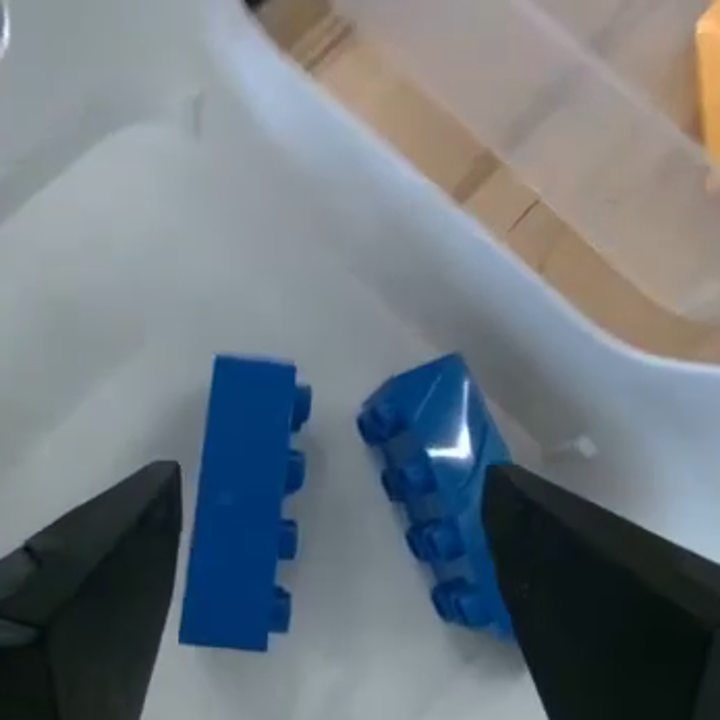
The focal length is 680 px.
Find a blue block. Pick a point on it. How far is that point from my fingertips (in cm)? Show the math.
Where the fingertips would meet: at (345, 497), depth ≈ 11.0 cm
Blue block: at (252, 465), depth ≈ 15.2 cm
Ahead = object depth − fingertip depth = 15.2 − 11.0 = 4.2 cm
Right of the fingertips ≈ -1.7 cm
Down from the fingertips ≈ 0.0 cm
Straight-line distance = √(ahead² + right² + down²) = √(4.2² + (-1.7)² + 0.0²) = 4.5 cm
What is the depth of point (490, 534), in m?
0.103
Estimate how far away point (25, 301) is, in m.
0.191
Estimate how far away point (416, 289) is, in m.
0.184
